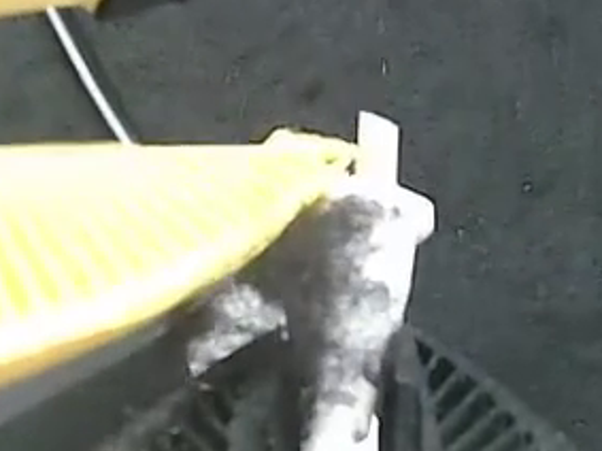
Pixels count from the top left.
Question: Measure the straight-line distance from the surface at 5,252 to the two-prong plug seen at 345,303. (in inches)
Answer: 1.8 inches

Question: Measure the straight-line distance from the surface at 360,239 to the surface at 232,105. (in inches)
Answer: 4.1 inches

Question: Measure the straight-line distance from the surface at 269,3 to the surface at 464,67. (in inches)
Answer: 1.9 inches

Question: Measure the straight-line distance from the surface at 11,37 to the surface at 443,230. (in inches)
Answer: 4.2 inches

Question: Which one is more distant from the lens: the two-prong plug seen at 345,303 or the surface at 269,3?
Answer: the surface at 269,3

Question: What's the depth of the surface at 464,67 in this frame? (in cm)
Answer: 23.2 centimetres

